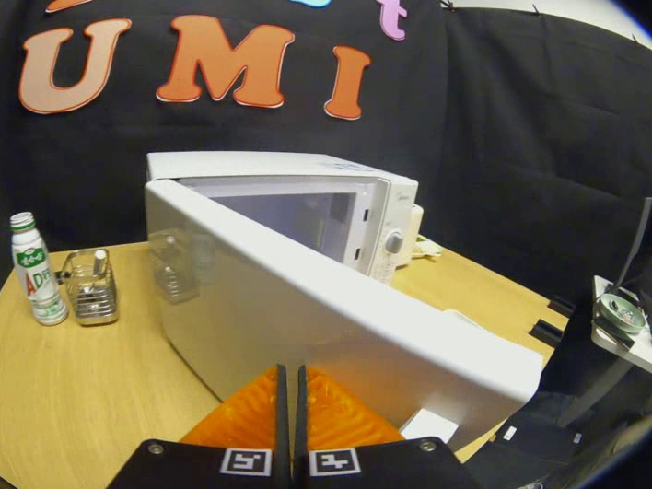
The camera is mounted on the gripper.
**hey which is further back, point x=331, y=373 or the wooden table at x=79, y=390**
The wooden table at x=79, y=390 lies farther out.

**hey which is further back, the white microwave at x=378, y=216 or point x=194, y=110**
Point x=194, y=110 lies farther out.

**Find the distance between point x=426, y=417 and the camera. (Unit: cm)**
Approximately 10.1 cm.

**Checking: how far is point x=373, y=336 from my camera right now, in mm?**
Somewhere near 113 mm.

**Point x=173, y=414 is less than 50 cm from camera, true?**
yes

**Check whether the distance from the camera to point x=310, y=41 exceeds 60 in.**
no

